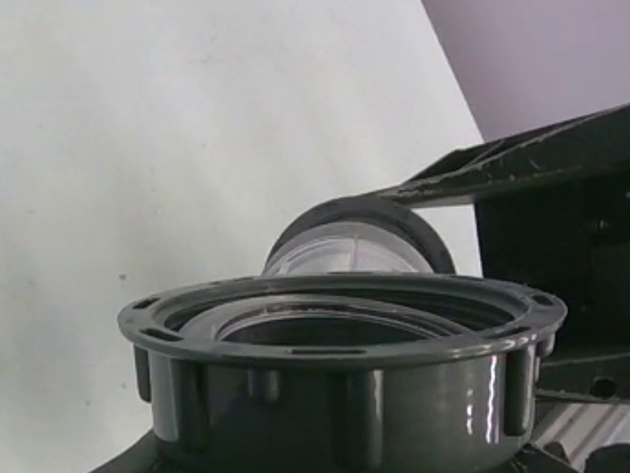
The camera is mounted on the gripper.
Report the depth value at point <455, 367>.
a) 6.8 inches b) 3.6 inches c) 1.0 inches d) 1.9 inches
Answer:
b)
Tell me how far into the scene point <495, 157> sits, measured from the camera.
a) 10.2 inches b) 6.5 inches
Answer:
a)
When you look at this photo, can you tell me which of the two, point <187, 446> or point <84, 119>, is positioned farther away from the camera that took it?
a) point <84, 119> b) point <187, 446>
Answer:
a)
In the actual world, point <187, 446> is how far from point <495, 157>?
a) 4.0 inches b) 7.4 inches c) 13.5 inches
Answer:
b)
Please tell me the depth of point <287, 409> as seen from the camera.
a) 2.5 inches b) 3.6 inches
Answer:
b)
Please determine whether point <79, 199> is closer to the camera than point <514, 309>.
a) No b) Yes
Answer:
a)
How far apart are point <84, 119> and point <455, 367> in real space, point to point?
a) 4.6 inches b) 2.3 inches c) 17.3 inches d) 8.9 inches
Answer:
c)
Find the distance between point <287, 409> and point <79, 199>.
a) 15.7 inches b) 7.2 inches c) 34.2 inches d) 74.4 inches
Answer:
a)
